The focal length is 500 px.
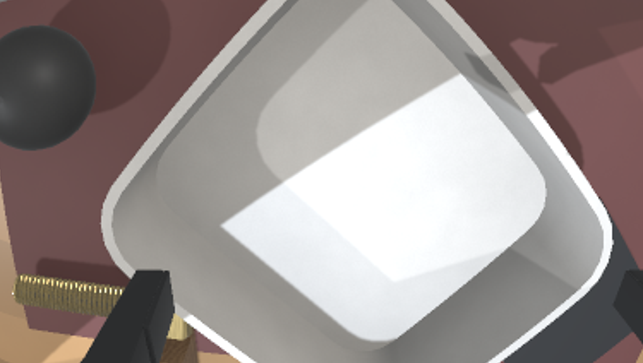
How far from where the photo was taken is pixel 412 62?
0.620 ft

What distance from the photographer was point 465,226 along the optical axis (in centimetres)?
21.2

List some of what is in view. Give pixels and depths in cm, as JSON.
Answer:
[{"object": "bin", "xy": [360, 199], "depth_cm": 20.7}, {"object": "bolt", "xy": [79, 298], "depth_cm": 20.4}, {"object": "ball", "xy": [35, 88], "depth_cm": 14.6}]

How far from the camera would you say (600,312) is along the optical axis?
0.229 metres

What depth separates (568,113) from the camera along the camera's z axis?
0.198 metres

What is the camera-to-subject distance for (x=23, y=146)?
0.159 m

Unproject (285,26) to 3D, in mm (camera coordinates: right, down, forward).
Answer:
(-13, -60, 184)

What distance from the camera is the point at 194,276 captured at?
0.183 meters

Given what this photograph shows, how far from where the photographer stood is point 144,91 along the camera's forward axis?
19.3 centimetres

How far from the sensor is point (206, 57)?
19.0cm
